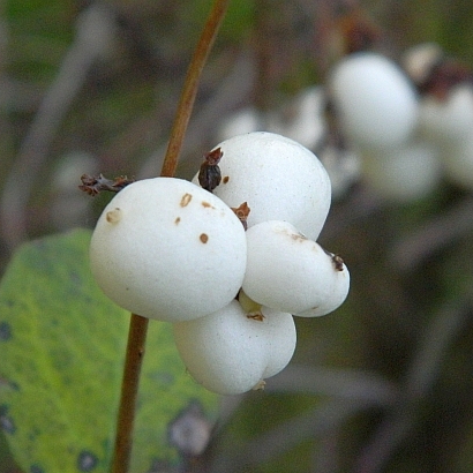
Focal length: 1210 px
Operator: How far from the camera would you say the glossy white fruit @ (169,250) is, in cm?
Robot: 8.5
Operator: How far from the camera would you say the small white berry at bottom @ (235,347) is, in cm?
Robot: 9.0
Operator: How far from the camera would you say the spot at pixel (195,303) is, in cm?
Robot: 8.6
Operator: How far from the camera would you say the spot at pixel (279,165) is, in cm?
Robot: 9.3
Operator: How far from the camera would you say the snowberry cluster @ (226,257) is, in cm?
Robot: 8.6
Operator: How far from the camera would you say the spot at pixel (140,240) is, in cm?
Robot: 8.5
